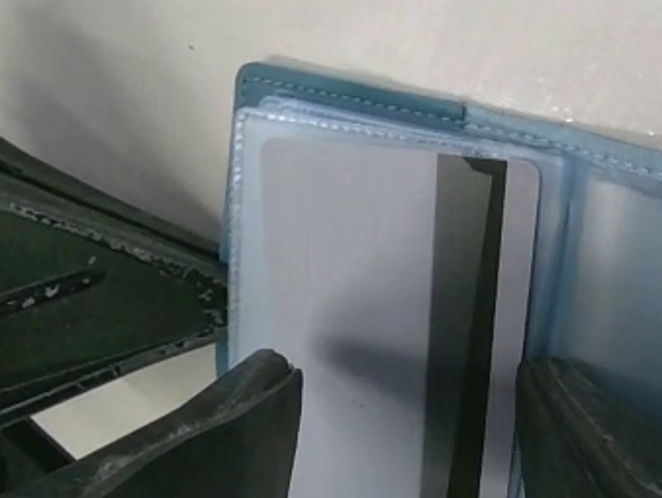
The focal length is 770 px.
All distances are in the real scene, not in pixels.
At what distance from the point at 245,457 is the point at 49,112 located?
0.152 metres

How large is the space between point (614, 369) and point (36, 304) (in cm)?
12.5

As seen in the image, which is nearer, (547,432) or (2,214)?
(547,432)

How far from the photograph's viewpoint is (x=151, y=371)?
234mm

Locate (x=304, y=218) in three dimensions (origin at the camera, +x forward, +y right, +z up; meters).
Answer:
(0.164, -0.005, 0.006)

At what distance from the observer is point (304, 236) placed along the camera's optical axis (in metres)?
0.165

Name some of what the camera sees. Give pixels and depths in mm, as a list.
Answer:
- grey credit card [365,320]: 161 mm

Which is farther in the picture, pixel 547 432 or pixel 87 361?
pixel 87 361

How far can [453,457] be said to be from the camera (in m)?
0.157

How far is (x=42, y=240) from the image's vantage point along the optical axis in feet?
0.574

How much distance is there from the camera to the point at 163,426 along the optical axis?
10.4 centimetres

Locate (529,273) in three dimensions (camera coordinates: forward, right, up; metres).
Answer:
(0.139, 0.037, -0.005)

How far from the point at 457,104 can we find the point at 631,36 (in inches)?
1.39

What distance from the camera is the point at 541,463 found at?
0.117 metres

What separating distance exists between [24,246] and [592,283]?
0.121 metres

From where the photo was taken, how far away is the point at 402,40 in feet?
0.497

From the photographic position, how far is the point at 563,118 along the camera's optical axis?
13.5 cm

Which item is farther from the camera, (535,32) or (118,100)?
(118,100)
